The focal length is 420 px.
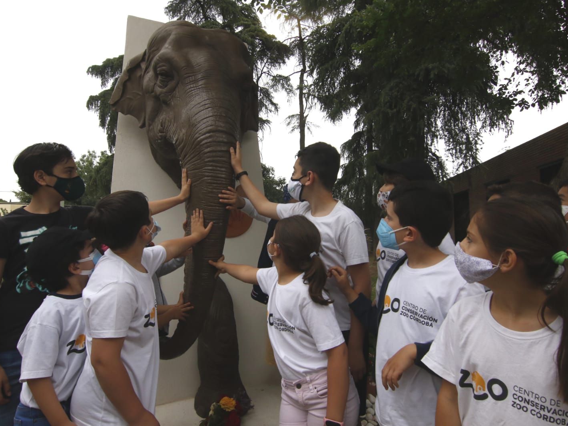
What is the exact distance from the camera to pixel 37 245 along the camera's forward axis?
5.84 feet

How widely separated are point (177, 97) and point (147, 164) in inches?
36.0

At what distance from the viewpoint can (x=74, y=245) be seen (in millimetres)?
1827

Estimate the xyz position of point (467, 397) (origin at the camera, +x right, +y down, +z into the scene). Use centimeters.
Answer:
(61, 62, 142)

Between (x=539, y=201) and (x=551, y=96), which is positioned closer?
(x=539, y=201)

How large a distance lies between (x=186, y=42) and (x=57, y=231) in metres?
2.01

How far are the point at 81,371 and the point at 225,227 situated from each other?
1.26 meters

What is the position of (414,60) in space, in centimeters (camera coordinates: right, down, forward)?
(206, -240, 666)

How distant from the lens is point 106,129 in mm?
13942

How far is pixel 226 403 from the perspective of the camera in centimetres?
317

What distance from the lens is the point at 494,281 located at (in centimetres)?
139

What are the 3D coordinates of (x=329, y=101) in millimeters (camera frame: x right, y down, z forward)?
(1358, -3297, 12476)

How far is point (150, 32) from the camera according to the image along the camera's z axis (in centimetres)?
397

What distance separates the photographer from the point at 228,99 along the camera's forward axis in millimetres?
3117

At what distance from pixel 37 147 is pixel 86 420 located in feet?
4.44

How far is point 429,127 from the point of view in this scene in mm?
10601

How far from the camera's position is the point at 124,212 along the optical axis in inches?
71.3

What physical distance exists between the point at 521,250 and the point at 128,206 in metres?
1.50

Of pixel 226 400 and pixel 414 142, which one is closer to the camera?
pixel 226 400

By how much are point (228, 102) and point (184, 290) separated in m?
1.40

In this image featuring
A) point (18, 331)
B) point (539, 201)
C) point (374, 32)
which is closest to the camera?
point (539, 201)

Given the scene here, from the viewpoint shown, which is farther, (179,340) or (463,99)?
(463,99)

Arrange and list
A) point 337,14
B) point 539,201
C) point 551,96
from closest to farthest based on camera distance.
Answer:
1. point 539,201
2. point 551,96
3. point 337,14
